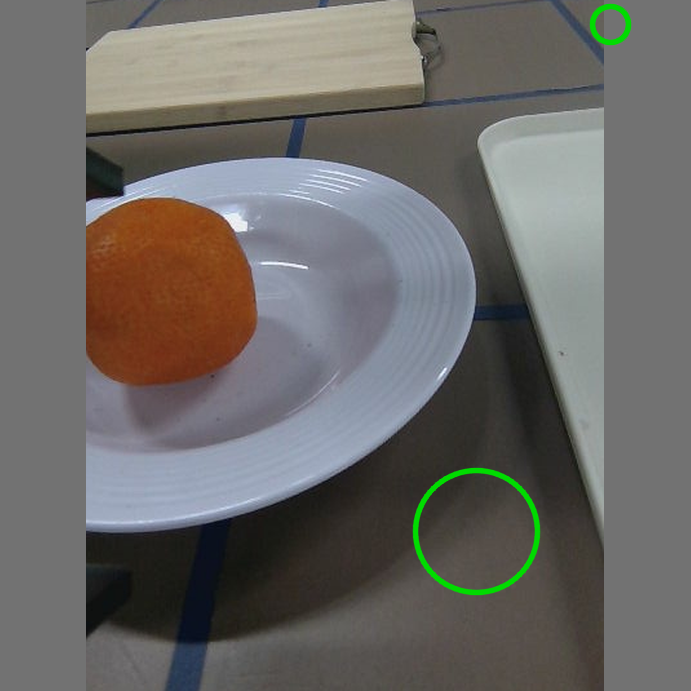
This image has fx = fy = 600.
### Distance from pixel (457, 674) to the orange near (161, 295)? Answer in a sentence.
The Euclidean distance from the orange near (161, 295) to pixel (457, 674) measures 14.7 centimetres.

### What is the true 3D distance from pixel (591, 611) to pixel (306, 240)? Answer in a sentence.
As the crow flies, pixel (591, 611) to pixel (306, 240) is 19.6 centimetres.

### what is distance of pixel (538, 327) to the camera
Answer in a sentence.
The z-distance from the camera to pixel (538, 327) is 24.5 centimetres.

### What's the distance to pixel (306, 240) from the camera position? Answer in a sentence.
Looking through the camera, pixel (306, 240) is about 29.1 centimetres away.

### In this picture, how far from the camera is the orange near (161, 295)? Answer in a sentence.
The distance between the camera and the orange near (161, 295) comes out to 20.4 centimetres.

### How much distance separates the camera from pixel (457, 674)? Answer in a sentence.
Looking through the camera, pixel (457, 674) is about 16.0 centimetres away.

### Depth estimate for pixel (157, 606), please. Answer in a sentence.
In camera coordinates, pixel (157, 606) has a depth of 18.2 centimetres.

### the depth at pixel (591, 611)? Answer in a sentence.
From where the picture was taken, pixel (591, 611) is about 16.9 centimetres away.

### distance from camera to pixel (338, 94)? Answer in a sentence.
The distance between the camera and pixel (338, 94) comes out to 44.0 centimetres.

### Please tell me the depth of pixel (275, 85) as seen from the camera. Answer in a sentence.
Seen from the camera, pixel (275, 85) lies at a depth of 46.0 centimetres.

